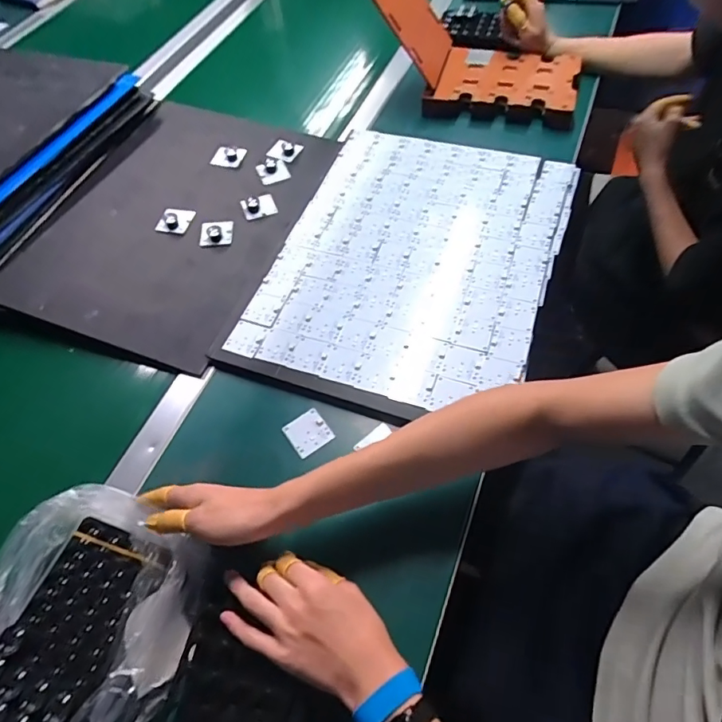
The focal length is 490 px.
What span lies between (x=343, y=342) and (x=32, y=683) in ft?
1.423

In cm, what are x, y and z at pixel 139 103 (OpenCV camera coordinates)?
(-37.8, -44.1, 84.6)

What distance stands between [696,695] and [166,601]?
428 mm

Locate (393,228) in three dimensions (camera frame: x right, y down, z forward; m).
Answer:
(0.046, -0.187, 0.698)

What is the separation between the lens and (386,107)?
2.606 ft

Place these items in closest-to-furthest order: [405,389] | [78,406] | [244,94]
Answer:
[405,389], [78,406], [244,94]

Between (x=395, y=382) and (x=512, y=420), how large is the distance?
17.7cm

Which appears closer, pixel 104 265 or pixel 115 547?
pixel 115 547

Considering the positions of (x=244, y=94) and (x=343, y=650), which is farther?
(x=244, y=94)

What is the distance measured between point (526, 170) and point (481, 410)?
1.455ft

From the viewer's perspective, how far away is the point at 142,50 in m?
1.411

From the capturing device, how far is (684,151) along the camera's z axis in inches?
24.59

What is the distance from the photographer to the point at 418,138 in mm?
784

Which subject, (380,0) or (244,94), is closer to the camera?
(380,0)

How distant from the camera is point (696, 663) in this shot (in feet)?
1.241

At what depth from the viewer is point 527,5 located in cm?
78.0

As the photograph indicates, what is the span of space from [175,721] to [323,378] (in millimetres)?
347

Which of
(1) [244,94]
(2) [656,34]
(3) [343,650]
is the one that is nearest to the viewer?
(3) [343,650]

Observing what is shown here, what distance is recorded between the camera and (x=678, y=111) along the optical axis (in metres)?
0.650

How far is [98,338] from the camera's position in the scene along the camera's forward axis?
0.643 metres

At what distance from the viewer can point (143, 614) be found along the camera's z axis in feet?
1.387

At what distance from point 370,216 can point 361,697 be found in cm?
57.7

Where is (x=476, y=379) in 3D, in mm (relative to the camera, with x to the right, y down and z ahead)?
(132, 21, 565)
